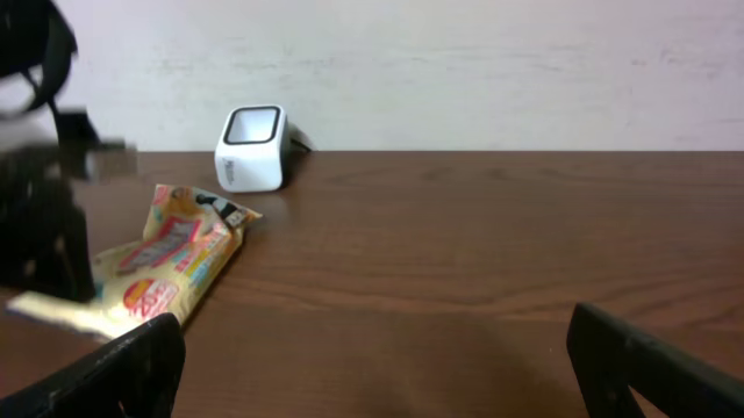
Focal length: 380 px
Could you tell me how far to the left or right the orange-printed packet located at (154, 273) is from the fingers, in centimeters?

About 19.0 centimeters to the left, I think.

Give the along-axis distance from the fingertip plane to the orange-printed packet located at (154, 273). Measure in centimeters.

The orange-printed packet located at (154, 273): 20.3 centimeters.

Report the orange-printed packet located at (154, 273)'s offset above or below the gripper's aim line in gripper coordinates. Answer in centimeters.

Move the gripper 11.9 centimeters down.

